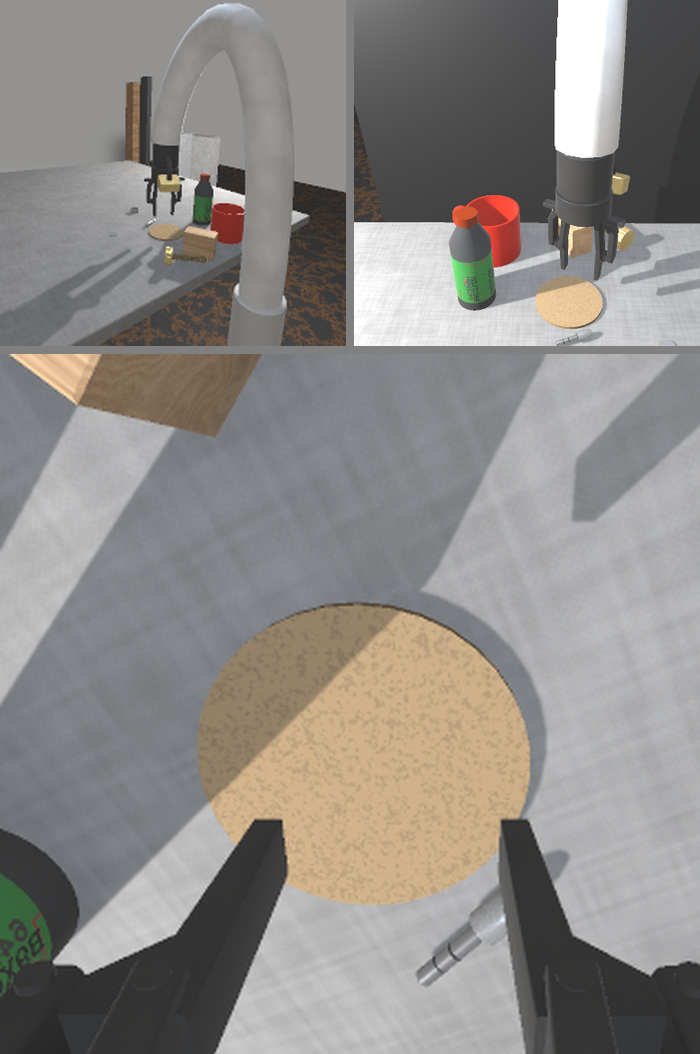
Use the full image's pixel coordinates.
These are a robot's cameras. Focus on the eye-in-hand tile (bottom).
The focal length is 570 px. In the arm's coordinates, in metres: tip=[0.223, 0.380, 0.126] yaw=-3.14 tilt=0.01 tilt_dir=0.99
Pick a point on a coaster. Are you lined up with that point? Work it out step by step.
Coaster: pixel (365, 750)
Spot straight below the gripper: (407, 741)
Gap right in the image ≈ -0.012 m
Gap up in the image ≈ -0.003 m
Image right, in the arm's axes = (cos(yaw), sin(yaw)) = (cos(-3.14), sin(-3.14)) = (-1.000, -0.002)
Image up, in the arm's axes = (-sin(yaw), cos(yaw)) = (0.002, -1.000)
Move = gap right × image right + gap up × image up = -0.012 × (-1.000, -0.002) + (-0.003) × (0.002, -1.000) = (0.012, 0.003) m
New position = tip + move = (0.223, 0.380) + (0.012, 0.003) = (0.235, 0.383) m
Length of the move = √(0.012² + 0.003²) = 0.012 m
Lined up (within 0.02 m)? 0.012 < 0.02, so yes
